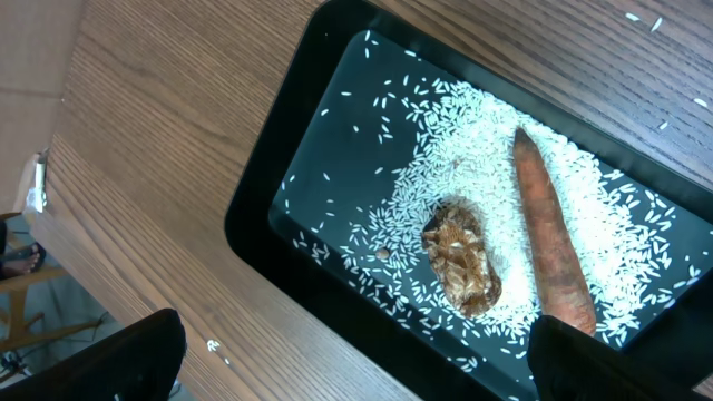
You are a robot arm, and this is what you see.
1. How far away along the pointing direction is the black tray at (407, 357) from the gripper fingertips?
11.0 cm
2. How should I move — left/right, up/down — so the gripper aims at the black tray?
3.6 cm right; 13.9 cm down
